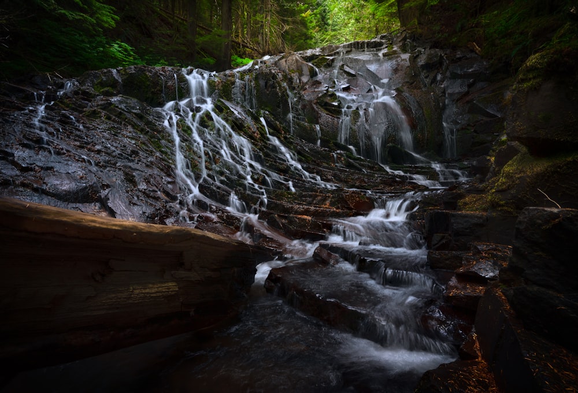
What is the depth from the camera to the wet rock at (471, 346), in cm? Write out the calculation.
Edge pixels: (472, 329), (472, 359)
True size across the view ≈ 25.0 cm
Apparent size = 359 − 329 = 30 px
Focal length ≈ 280 px
Depth = focal length × true size ÷ apparent size = 280 × 25.0 ÷ 30 = 233.3 cm
